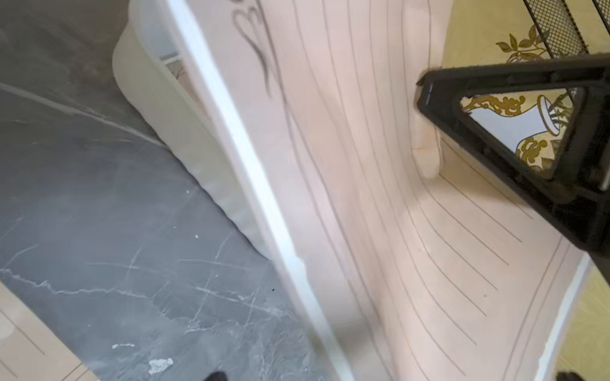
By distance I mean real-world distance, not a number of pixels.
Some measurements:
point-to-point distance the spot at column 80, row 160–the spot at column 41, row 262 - 6.6 cm
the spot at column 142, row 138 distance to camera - 33.2 cm
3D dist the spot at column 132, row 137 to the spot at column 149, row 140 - 1.1 cm
